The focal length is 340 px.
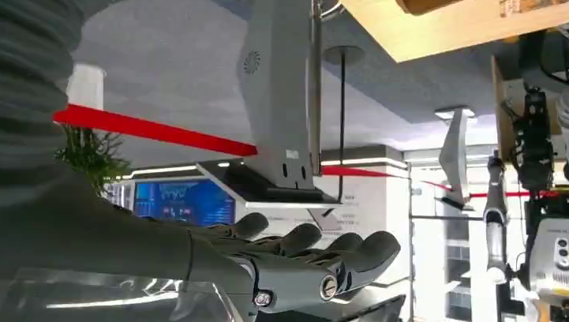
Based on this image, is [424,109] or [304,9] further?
[424,109]

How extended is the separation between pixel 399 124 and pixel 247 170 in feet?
11.19

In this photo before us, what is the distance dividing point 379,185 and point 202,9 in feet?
13.58

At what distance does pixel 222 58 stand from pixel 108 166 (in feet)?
4.29

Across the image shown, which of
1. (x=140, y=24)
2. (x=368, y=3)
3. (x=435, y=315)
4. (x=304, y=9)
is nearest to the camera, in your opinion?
(x=368, y=3)

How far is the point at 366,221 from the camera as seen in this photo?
5.36 m

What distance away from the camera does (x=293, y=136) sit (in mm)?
1260

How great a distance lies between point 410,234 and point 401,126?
7.041ft

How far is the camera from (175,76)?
9.950 ft

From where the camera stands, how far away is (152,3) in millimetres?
1916

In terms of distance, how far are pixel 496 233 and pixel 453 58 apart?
132.3 centimetres

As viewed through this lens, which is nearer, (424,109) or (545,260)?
(545,260)

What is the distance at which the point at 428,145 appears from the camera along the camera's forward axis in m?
5.42

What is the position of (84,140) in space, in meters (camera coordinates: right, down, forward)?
(-1.648, -0.166, 2.838)

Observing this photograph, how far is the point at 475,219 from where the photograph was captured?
16.721ft

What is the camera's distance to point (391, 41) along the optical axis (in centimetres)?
60.8

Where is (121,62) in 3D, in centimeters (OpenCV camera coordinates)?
(-131.8, -79.5, 278.0)

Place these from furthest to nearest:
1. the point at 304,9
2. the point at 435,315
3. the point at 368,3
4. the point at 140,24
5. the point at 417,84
the point at 435,315 → the point at 417,84 → the point at 140,24 → the point at 304,9 → the point at 368,3

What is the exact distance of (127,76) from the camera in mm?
3055

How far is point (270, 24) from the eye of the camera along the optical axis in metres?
1.23

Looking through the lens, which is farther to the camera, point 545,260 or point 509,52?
point 509,52

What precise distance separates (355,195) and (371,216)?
0.44m

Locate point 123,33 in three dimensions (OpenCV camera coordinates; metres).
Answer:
(-1.070, -0.849, 2.287)
